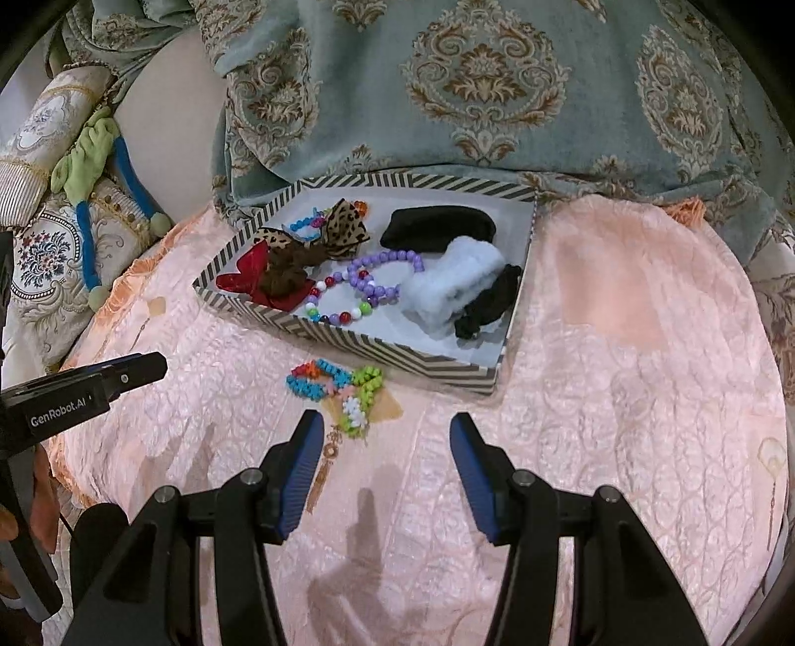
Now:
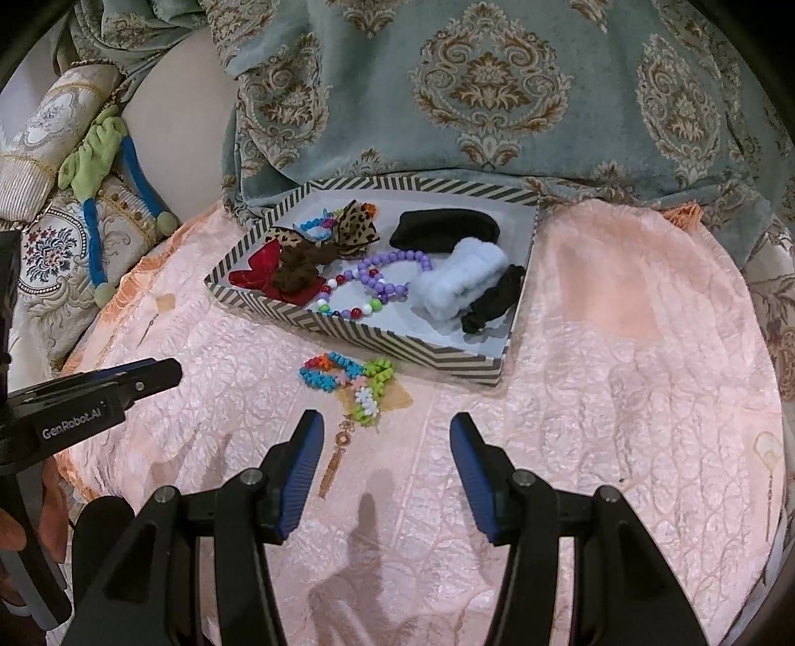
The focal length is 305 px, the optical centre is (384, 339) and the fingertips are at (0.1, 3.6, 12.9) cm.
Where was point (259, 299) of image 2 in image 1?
[245, 304]
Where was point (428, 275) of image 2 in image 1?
[419, 276]
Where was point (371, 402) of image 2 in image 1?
[359, 413]
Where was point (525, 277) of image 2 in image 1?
[522, 278]
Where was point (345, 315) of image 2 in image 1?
[333, 320]
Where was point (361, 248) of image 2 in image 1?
[351, 249]
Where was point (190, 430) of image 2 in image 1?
[178, 439]
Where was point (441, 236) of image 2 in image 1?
[435, 235]
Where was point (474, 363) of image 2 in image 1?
[467, 372]
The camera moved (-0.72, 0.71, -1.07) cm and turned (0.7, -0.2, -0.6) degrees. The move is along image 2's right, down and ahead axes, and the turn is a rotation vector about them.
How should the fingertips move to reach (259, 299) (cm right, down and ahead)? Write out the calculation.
Same point in image 1: (245, 304)
Lens distortion: too large to triangulate
Depth by eye ≈ 25.6 cm
Right of the camera ≈ -11.2 cm
Down from the camera ≈ -3.6 cm
From the fingertips = (right, down, depth) - fingertips = (-11.2, -3.6, 25.6) - (0.1, 3.6, 12.9) = (-11.3, -7.2, 12.7) cm
Would the fingertips close on that exact spot? no
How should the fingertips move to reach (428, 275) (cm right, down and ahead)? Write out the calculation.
Same point in image 1: (419, 276)
Lens distortion: small
Corrected for the turn = (419, 276) rotated by (-0.7, 0.2, 0.6) degrees = (421, 280)
Disparity in x = 421 - 428 = -7 px, too small to triangulate
Depth by eye ≈ 22.4 cm
Right of the camera = (x - centre x) * depth / focal length = (428 - 384) * 22.4 / 305 = 3.2 cm
Down from the camera = (y - centre y) * depth / focal length = (275 - 339) * 22.4 / 305 = -4.7 cm
From the fingertips = (right, down, depth) - fingertips = (3.2, -4.7, 22.4) - (0.1, 3.6, 12.9) = (3.1, -8.3, 9.5) cm
Would the fingertips close on that exact spot? no
